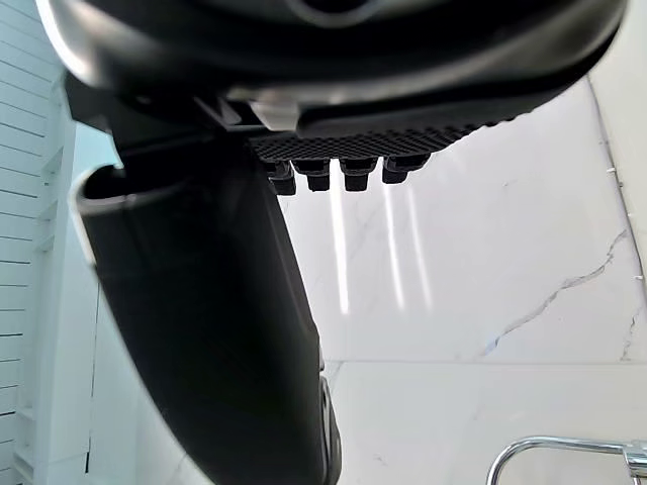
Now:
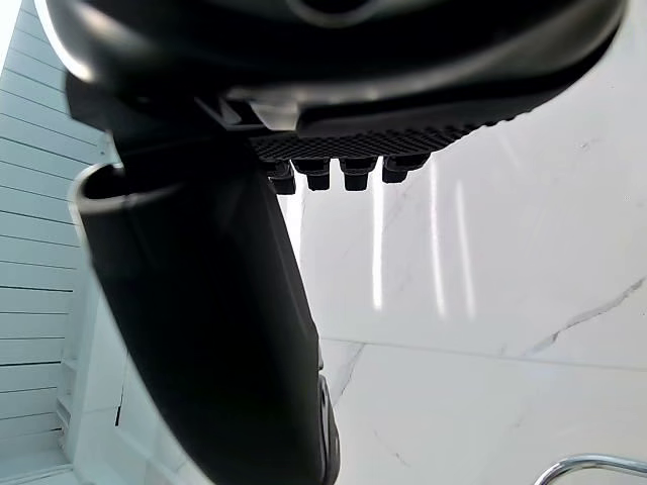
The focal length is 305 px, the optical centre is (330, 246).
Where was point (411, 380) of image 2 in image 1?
[385, 390]
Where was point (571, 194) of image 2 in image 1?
[498, 223]
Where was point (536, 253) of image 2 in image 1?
[476, 272]
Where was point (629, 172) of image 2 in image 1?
[540, 204]
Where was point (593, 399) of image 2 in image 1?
[530, 390]
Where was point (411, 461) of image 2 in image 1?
[391, 463]
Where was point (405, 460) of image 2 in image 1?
[386, 463]
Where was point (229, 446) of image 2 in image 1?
on the gripper
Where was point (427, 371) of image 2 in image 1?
[397, 381]
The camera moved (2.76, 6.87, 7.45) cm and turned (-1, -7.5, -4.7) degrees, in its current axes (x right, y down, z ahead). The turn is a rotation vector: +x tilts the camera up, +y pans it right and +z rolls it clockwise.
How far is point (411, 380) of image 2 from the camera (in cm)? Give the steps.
Match in image 1: (385, 390)
Lens distortion: small
Without the rotation = (385, 390) rotated by (1, 7.5, 4.7) degrees = (415, 394)
Shift in y = 394 − 380 = 14 px
Pixels from centre = 394 − 246 = 148 px
Depth = (focal length × move down − pixels from centre × move ahead) ÷ shift = (305 × 6.87 − 148 × 7.45) ÷ 14 = (2095.35 − 1102.6) ÷ 14 = 992.75 ÷ 14 = 70.9 cm
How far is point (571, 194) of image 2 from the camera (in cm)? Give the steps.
Match in image 1: (498, 223)
Lens distortion: small
Without the rotation = (498, 223) rotated by (1, 7.5, 4.7) degrees = (556, 232)
Shift in y = 232 − 194 = 38 px
Pixels from centre = 232 − 246 = -14 px
Depth = (focal length × move down − pixels from centre × move ahead) ÷ shift = (305 × 6.87 − (-14) × 7.45) ÷ 38 = (2095.35 − (-104.3)) ÷ 38 = 2199.65 ÷ 38 = 57.9 cm
